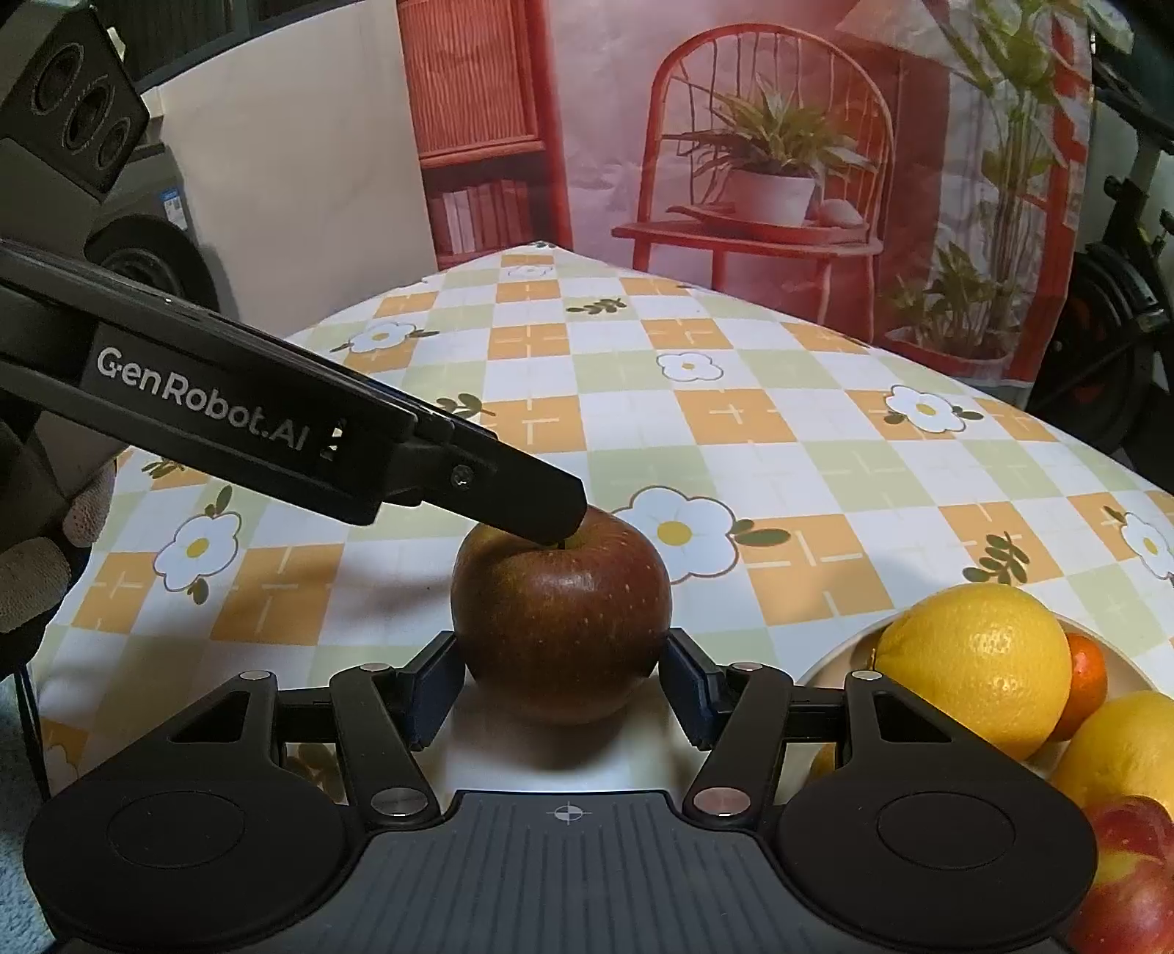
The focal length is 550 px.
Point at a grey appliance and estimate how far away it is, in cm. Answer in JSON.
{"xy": [147, 243], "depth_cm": 76.1}
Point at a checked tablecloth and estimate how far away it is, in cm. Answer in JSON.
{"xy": [734, 439], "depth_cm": 26.8}
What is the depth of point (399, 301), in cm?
46.7
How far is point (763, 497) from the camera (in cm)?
23.5
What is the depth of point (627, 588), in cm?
11.9
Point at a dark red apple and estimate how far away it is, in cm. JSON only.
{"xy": [560, 609], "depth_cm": 11.4}
